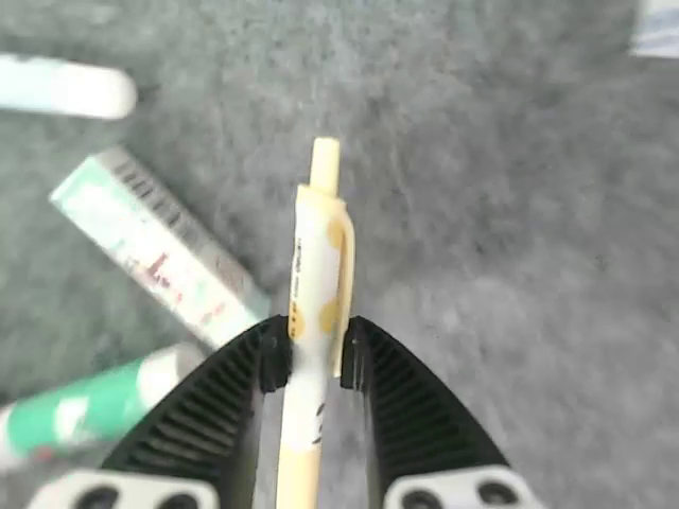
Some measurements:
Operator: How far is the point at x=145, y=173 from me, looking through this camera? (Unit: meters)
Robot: about 0.127 m
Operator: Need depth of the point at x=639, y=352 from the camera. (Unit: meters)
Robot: about 0.155 m
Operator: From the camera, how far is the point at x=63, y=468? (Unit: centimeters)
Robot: about 17.8 cm
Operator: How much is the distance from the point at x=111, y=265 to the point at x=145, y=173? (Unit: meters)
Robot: about 0.034 m
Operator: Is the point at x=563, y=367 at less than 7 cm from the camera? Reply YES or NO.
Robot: NO
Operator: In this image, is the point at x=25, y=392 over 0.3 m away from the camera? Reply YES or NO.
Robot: NO
